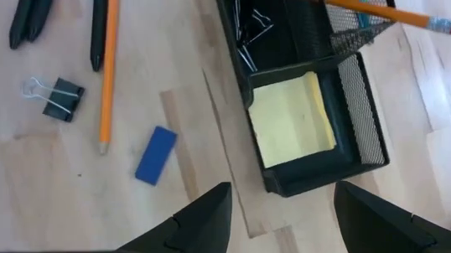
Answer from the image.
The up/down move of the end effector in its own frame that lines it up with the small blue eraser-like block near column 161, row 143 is 2.3cm down.
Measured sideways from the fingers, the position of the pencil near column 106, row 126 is 14.6cm left.
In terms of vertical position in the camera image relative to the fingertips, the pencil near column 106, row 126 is further up.
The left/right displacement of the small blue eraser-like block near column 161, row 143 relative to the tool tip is 10.1cm left.
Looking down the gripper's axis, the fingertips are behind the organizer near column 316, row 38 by 19.3cm.
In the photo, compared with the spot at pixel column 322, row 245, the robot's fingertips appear higher.
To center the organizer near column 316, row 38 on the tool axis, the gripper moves 4.1cm right and 6.5cm up.
